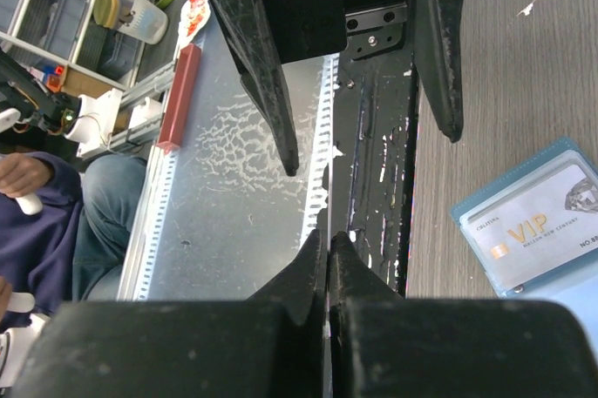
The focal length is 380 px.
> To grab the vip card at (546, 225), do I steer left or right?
Right
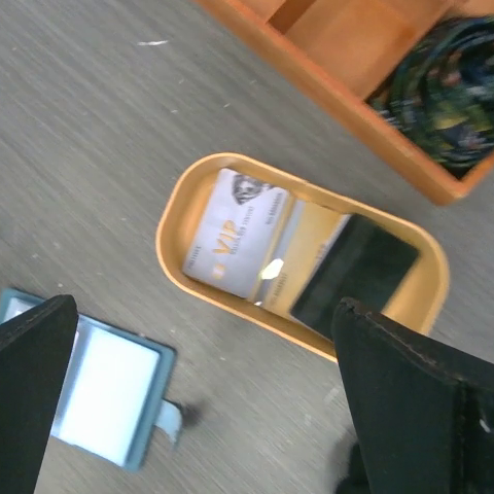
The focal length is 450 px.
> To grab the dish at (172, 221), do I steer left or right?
Left
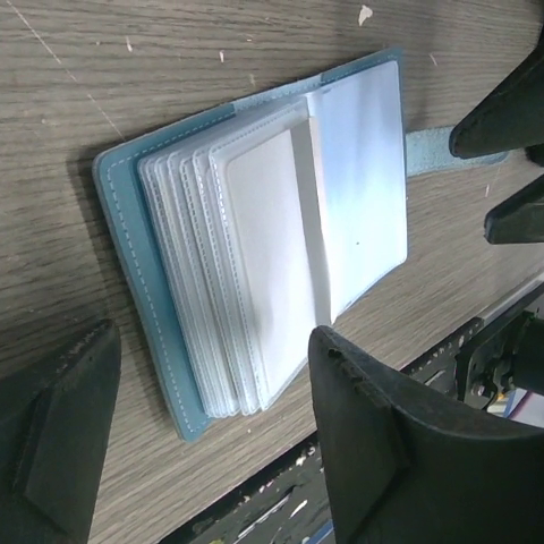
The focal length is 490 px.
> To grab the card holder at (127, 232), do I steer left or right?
Left
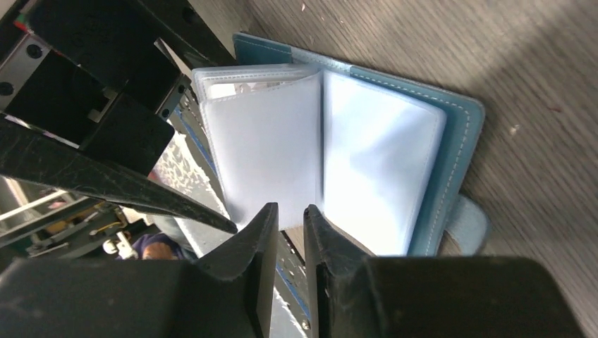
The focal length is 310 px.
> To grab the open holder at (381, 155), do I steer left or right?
Right
